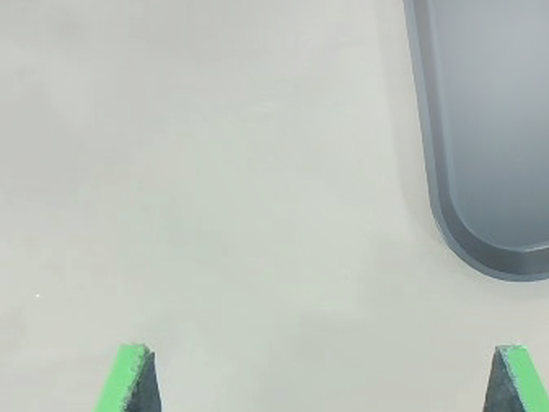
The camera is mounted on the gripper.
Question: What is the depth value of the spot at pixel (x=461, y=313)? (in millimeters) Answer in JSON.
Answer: {"estimate_mm": 328}

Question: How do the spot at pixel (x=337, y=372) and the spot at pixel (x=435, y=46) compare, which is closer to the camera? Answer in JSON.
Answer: {"estimate": "spot at pixel (x=435, y=46)"}

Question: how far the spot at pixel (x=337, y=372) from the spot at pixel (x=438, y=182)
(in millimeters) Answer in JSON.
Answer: {"estimate_mm": 129}

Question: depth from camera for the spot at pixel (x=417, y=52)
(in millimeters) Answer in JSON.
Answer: {"estimate_mm": 277}

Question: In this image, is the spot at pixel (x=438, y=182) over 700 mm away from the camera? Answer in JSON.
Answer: {"estimate": false}

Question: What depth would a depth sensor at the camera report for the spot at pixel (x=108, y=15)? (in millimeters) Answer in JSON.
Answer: {"estimate_mm": 289}

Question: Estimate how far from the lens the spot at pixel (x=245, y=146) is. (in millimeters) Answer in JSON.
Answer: {"estimate_mm": 306}

